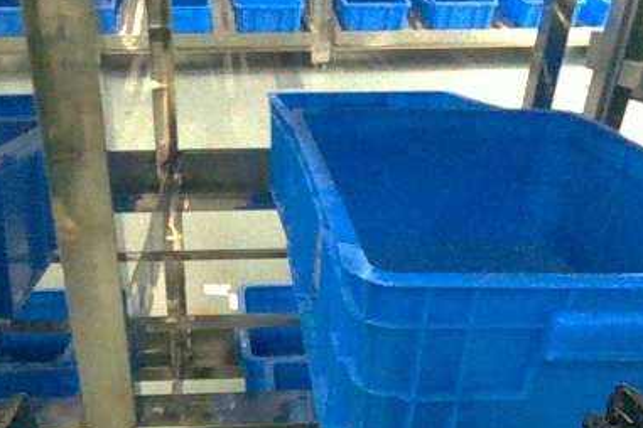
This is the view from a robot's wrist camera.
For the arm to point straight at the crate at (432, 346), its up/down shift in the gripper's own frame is 6.6 inches down.
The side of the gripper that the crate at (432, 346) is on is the right.
